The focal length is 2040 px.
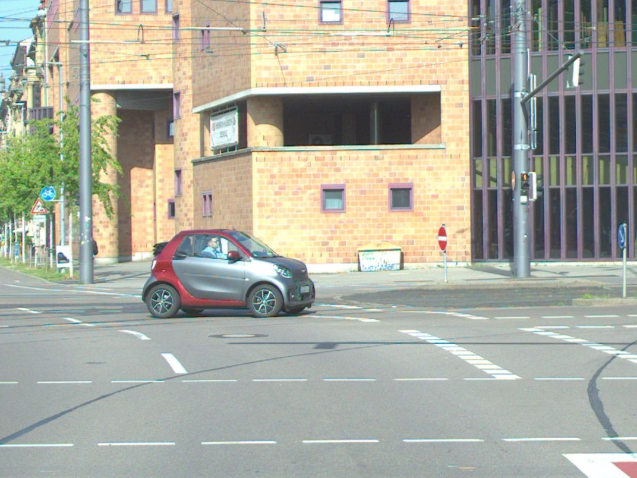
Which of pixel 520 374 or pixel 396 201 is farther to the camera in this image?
pixel 396 201

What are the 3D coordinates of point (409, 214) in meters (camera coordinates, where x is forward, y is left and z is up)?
(72.21, -3.23, 0.87)

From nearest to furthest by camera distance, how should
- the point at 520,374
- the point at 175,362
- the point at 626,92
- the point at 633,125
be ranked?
the point at 520,374 < the point at 175,362 < the point at 626,92 < the point at 633,125

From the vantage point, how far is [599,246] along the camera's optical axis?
231ft

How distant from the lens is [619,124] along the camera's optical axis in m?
70.0

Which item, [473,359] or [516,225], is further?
[516,225]

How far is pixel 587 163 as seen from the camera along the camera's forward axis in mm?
73119

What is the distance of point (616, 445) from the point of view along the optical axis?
549 inches

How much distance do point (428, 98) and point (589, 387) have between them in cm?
5587

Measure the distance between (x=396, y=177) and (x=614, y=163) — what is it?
306 inches

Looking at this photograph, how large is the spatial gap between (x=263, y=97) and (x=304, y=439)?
61.0 m

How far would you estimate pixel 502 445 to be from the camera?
46.3 feet

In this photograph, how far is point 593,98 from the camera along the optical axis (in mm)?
70415

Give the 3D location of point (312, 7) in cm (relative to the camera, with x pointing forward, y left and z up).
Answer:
(7243, 21, 817)

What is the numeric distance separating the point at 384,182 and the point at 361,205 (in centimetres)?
113

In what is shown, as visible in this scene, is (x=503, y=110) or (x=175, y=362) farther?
(x=503, y=110)

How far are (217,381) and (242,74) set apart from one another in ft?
191

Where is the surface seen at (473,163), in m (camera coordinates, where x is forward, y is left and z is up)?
(72.04, -5.48, 2.66)

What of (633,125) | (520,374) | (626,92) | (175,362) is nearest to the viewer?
(520,374)

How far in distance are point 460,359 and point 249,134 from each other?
178 feet

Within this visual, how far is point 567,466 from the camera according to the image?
12778 mm

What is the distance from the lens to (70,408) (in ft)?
54.9

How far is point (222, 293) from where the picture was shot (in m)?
35.2
